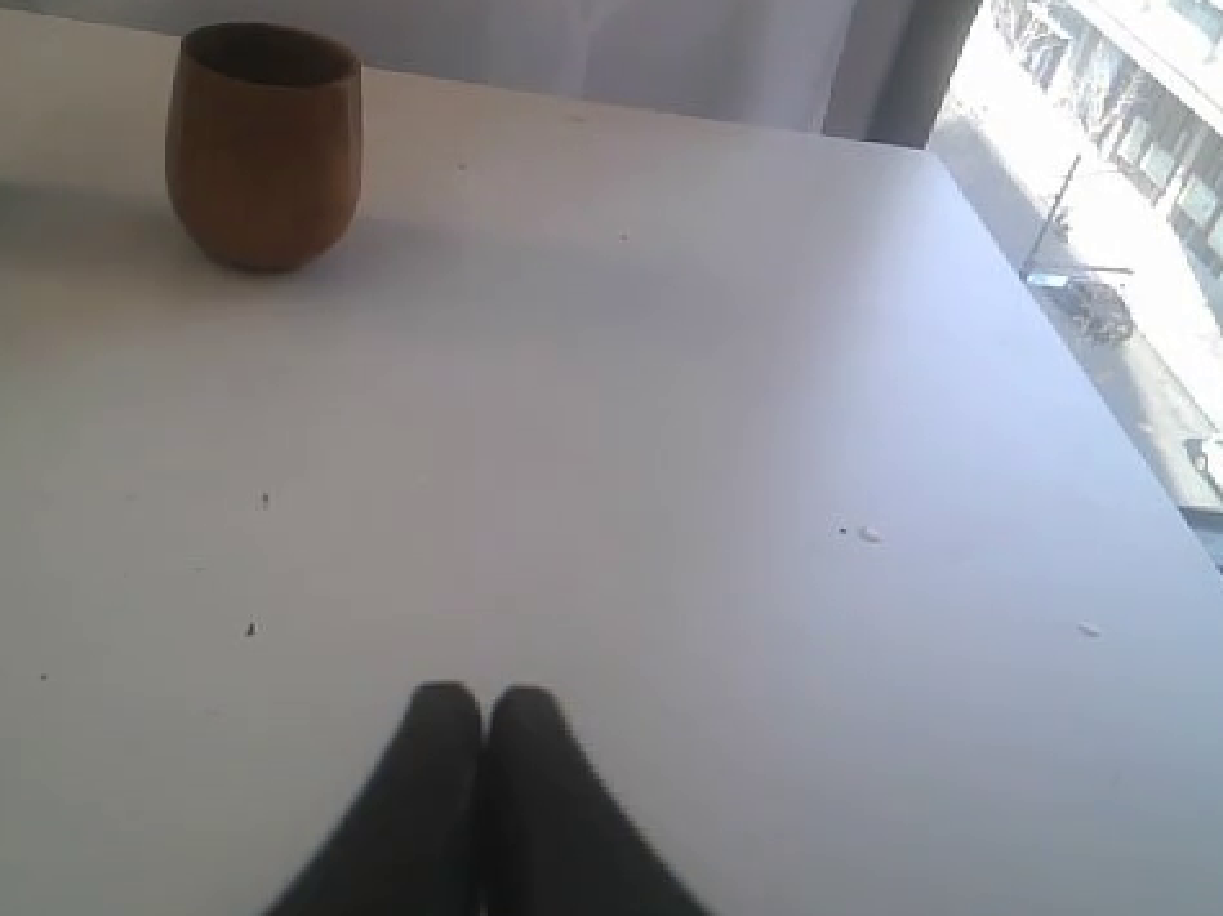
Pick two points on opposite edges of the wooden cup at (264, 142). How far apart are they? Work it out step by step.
Real size ≈ 9.7 cm
Endpoints: (264, 24), (264, 272)
Apparent size = 272 − 24 = 248 px
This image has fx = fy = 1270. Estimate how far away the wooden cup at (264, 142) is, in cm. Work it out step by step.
Distance from the camera = focal length × real size / apparent size = 1270 × 9.7 / 248 = 49.7 cm
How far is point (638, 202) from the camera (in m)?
0.610
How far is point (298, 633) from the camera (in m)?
0.342
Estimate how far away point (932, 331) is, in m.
0.542
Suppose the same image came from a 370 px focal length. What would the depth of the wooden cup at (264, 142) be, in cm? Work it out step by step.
Distance from the camera = focal length × real size / apparent size = 370 × 9.7 / 248 = 14.5 cm
